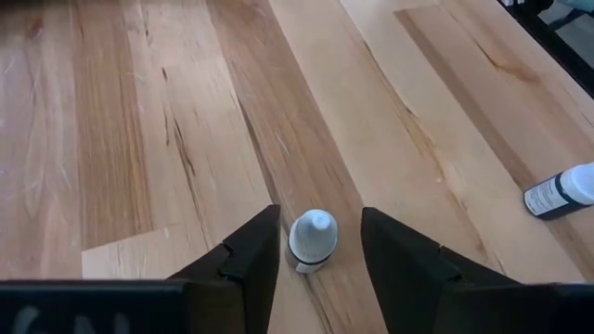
The distance from the camera to pixel (x=370, y=122) comes out to 177mm.
The distance from the camera to pixel (x=81, y=150) comes out to 155mm.
The distance from the camera to pixel (x=481, y=71) comes out to 204mm.
The distance from the camera to pixel (x=352, y=93) comes out to 186mm.
The distance from the camera to pixel (x=396, y=37) comes out to 213mm.
